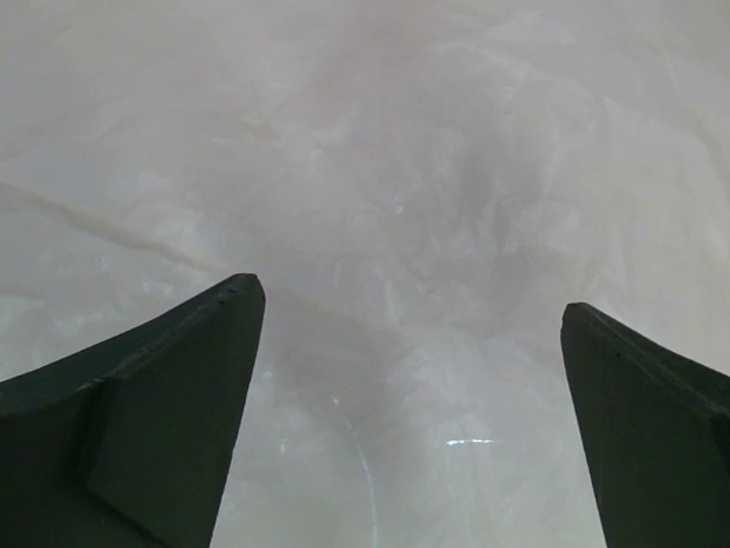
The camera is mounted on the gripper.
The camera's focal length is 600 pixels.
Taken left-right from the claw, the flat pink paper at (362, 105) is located 0.8 inches to the left.
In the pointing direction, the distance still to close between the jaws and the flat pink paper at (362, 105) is 5.3 inches.
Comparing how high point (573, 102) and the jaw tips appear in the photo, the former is higher.
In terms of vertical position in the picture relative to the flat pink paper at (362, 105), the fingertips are further down.
